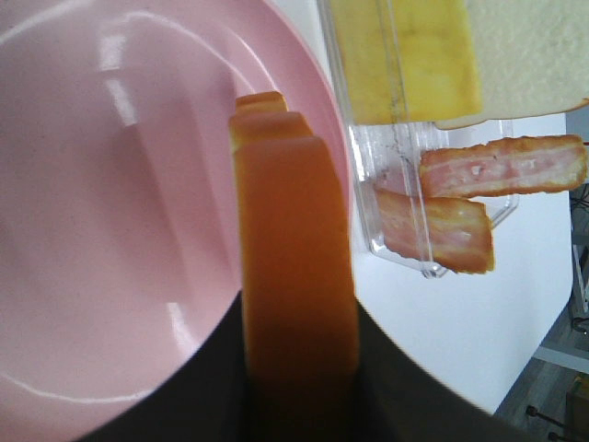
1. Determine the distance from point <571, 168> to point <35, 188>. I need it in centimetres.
33.7 cm.
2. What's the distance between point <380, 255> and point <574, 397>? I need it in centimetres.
365.4 cm.
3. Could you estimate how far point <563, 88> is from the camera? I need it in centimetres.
29.6 cm.
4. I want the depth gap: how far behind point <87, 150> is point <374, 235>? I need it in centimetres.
13.0 cm.
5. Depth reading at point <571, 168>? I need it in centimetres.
33.0 cm.
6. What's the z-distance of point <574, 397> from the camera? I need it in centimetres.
315.1 cm.
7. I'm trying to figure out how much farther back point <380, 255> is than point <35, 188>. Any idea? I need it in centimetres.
14.1 cm.
